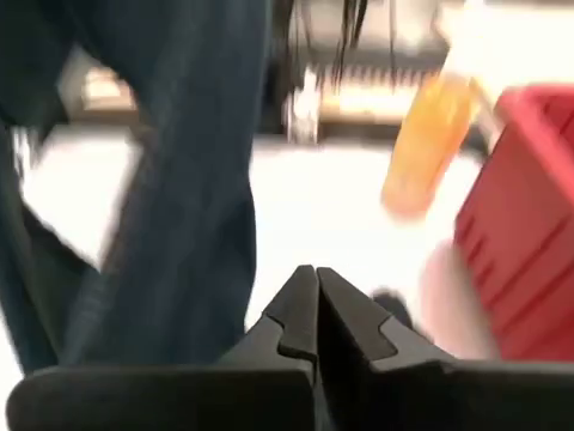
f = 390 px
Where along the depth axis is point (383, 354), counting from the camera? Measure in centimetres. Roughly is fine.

6 centimetres.

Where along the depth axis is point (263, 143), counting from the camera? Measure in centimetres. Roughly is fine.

54 centimetres.

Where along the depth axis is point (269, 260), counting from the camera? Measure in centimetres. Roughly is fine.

43 centimetres.

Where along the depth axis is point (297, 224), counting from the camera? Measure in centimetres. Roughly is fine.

47 centimetres.

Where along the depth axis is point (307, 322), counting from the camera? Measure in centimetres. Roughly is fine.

7 centimetres.

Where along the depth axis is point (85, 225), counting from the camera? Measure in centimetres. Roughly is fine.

44 centimetres.

